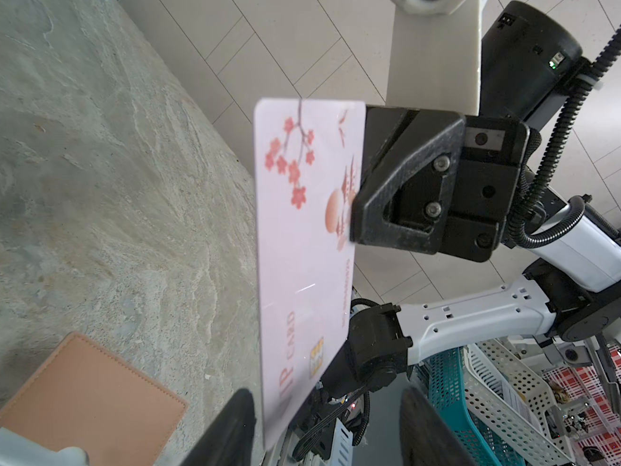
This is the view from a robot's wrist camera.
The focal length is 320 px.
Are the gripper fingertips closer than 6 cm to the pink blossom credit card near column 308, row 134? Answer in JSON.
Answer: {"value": false}
